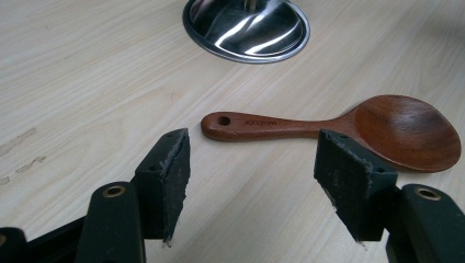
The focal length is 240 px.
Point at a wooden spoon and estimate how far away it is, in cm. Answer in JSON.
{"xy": [394, 123], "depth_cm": 21.0}
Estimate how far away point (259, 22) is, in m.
0.26
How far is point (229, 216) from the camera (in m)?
0.16
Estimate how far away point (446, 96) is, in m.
0.25
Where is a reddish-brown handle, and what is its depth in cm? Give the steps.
Position in the image: (226, 126)
Endpoints: (201, 126), (320, 126)
Apparent size = 320 - 201 = 119 px
Physical size ≈ 9.7 cm
Distance = focal length × physical size / apparent size = 240 × 9.7 / 119 = 19.6 cm
